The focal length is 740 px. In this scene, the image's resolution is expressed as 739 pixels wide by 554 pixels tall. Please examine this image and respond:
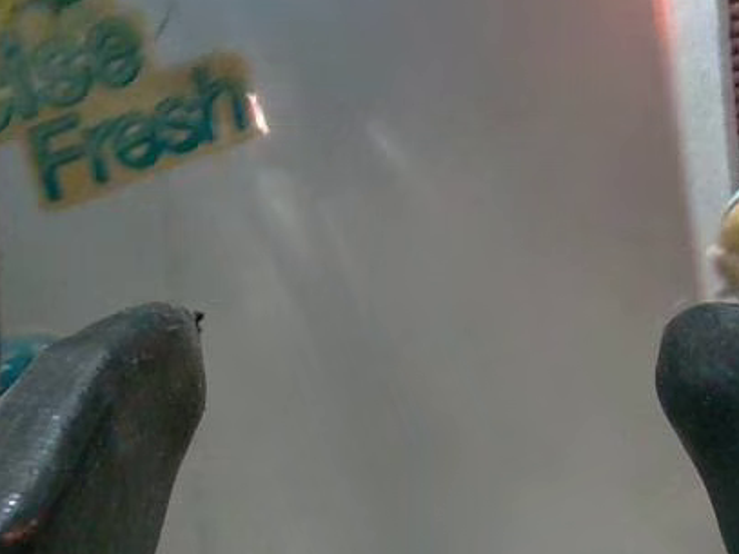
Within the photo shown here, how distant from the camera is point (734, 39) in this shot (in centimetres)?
86.1

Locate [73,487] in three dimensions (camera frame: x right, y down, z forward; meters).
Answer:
(-0.025, 0.018, 0.062)

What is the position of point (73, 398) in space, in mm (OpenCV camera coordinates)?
(-27, 11, 68)

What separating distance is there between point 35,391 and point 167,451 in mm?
22

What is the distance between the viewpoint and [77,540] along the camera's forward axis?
64mm

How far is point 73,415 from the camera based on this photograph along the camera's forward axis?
6.6cm

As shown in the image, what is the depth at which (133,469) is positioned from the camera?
0.076 m

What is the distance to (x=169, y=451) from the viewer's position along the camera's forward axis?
9.0 centimetres

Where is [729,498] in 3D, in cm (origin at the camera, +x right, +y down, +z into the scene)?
(4.2, 2.6, 8.4)

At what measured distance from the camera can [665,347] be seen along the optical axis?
0.333ft

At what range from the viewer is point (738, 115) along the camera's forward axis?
2.927 ft

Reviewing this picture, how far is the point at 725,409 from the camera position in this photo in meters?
0.085

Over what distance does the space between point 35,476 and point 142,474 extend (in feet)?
0.065

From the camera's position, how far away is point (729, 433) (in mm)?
84
